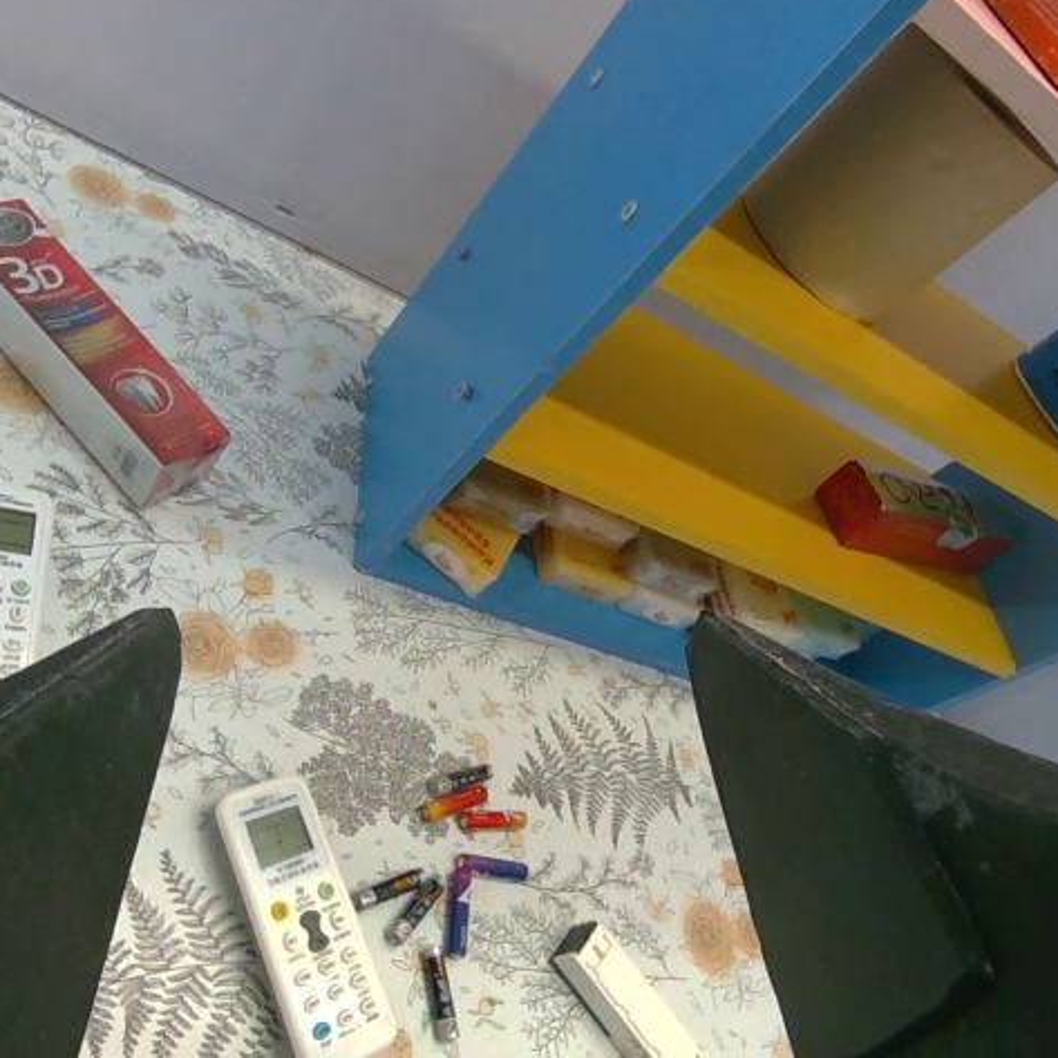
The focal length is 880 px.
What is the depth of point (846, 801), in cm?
9.4
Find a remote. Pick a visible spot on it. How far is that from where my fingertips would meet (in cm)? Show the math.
Where the fingertips would meet: at (435, 635), depth ≈ 14.9 cm
Remote: at (334, 1007), depth ≈ 38.6 cm
Forward = object depth − fingertip depth = 38.6 − 14.9 = 23.7 cm
Right of the fingertips ≈ -4.7 cm
Down from the fingertips ≈ 19.4 cm
Total distance = √(forward² + right² + down²) = √(23.7² + (-4.7)² + 19.4²) = 31.0 cm
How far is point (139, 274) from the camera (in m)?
0.59
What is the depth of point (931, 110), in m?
0.39
